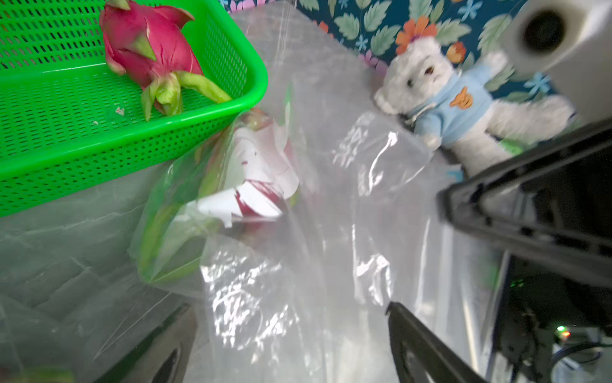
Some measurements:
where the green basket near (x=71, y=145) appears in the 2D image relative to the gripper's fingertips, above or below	above
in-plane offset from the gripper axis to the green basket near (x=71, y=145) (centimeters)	left: 19.4, then up: 3.9
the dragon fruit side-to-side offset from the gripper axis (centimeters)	left: 17.0
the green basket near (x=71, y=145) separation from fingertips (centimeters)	23.1
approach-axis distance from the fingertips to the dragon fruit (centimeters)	22.7
